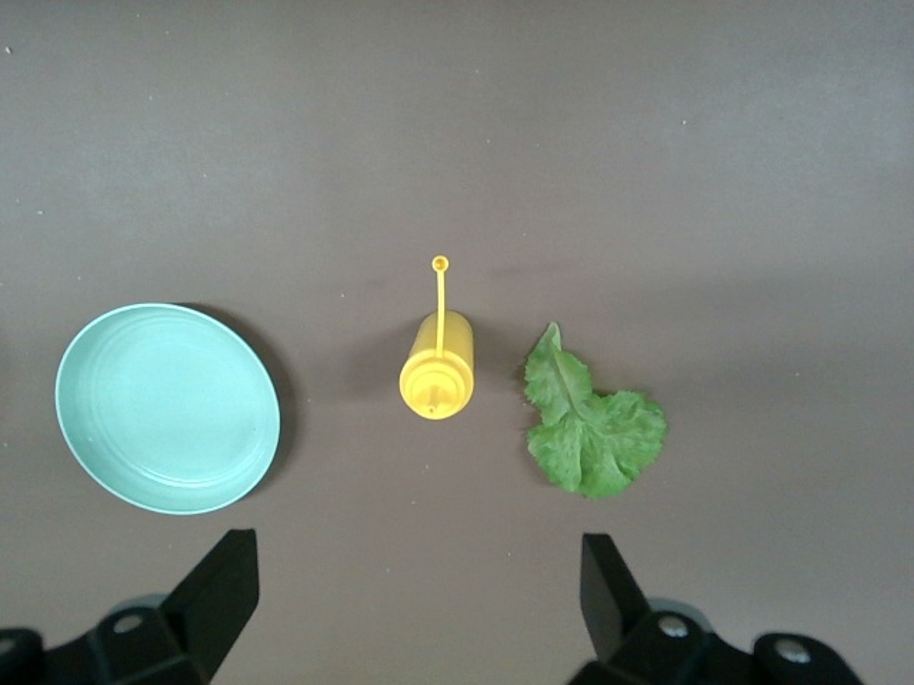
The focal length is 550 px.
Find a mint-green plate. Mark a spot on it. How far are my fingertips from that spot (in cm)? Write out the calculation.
Where the fingertips would meet: pixel (424, 545), depth ~ 16.4 cm
Mint-green plate: pixel (169, 407), depth ~ 50.3 cm
Forward = object depth - fingertip depth = 50.3 - 16.4 = 33.9 cm
Right of the fingertips ~ -25.6 cm
Down from the fingertips ~ -0.2 cm
Distance = sqrt(forward**2 + right**2 + down**2) = sqrt(33.9**2 + (-25.6)**2 + (-0.2)**2) = 42.5 cm
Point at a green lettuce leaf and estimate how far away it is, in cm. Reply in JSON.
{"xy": [594, 441], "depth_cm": 49.9}
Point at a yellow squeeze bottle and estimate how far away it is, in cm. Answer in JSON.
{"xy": [436, 377], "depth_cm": 34.0}
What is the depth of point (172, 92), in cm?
44.4
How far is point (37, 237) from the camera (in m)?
0.474
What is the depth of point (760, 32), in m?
0.426
